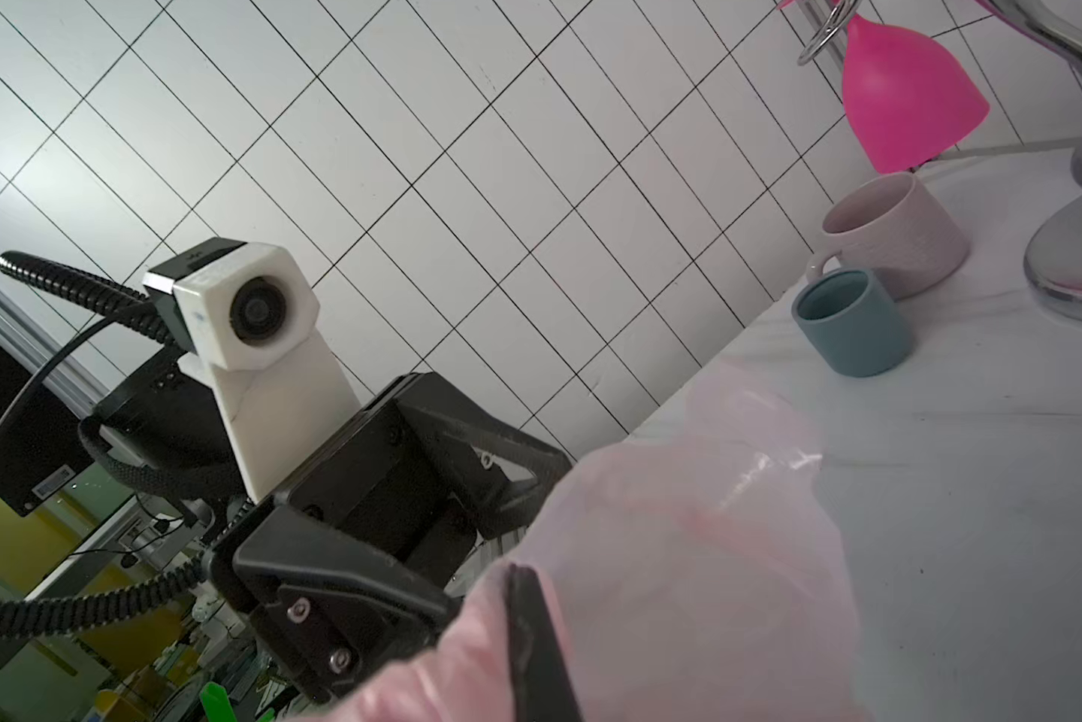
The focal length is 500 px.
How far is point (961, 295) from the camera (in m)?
0.460
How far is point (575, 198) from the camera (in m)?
0.674
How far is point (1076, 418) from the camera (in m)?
0.326
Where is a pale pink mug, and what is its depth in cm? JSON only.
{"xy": [890, 231], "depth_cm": 48.3}
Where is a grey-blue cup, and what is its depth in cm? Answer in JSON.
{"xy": [845, 313], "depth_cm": 44.8}
